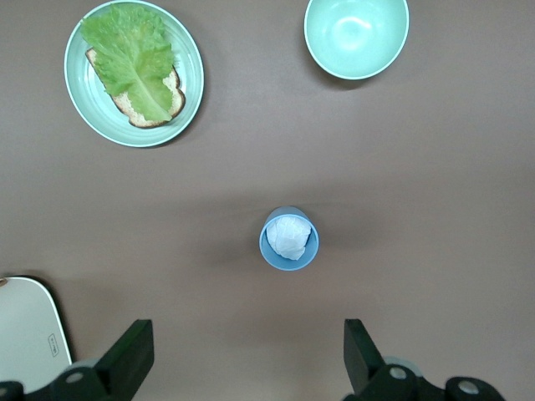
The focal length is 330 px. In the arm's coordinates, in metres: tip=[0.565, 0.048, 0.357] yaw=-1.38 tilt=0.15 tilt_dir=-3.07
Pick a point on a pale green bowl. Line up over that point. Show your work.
Pale green bowl: at (355, 38)
Spot straight below the gripper: (267, 188)
Offset right in the picture ≈ 0.128 m
Offset up in the picture ≈ 0.217 m
Picture right, in the arm's axes = (cos(yaw), sin(yaw)) = (cos(-1.38), sin(-1.38)) = (0.190, -0.982)
Picture up, in the arm's axes = (-sin(yaw), cos(yaw)) = (0.982, 0.190)
Move = offset right × picture right + offset up × picture up = 0.128 × (0.190, -0.982) + 0.217 × (0.982, 0.190) = (0.237, -0.084) m
Target = tip + move = (0.565, 0.048) + (0.237, -0.084) = (0.802, -0.036) m
Length of the move = √(0.237² + (-0.084)²) = 0.251 m
Lined up to begin with (within 0.02 m)? 0.251 ≥ 0.02, so no
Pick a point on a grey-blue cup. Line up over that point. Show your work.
Grey-blue cup: at (279, 262)
Spot straight below the gripper: (267, 188)
Offset right in the picture ≈ 0.016 m
Offset up in the picture ≈ -0.089 m
Picture right, in the arm's axes = (cos(yaw), sin(yaw)) = (cos(-1.38), sin(-1.38)) = (0.190, -0.982)
Picture up, in the arm's axes = (-sin(yaw), cos(yaw)) = (0.982, 0.190)
Move = offset right × picture right + offset up × picture up = 0.016 × (0.190, -0.982) + (-0.089) × (0.982, 0.190) = (-0.084, -0.033) m
Target = tip + move = (0.565, 0.048) + (-0.084, -0.033) = (0.481, 0.015) m
Length of the move = √((-0.084)² + (-0.033)²) = 0.090 m
Lined up to begin with (within 0.02 m)? 0.090 ≥ 0.02, so no
